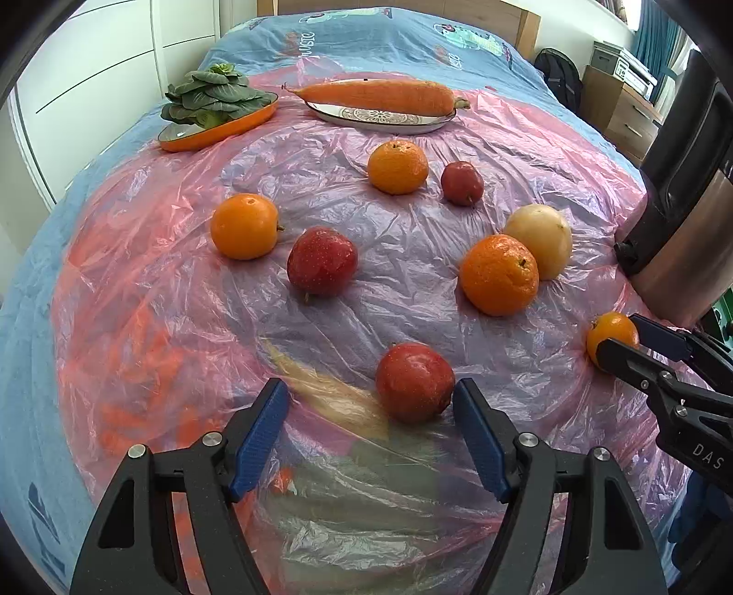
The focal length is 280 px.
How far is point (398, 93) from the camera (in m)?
0.25
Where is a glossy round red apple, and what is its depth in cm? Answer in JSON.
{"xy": [415, 382], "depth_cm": 10.2}
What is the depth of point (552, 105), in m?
0.66
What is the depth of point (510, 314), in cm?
13.9
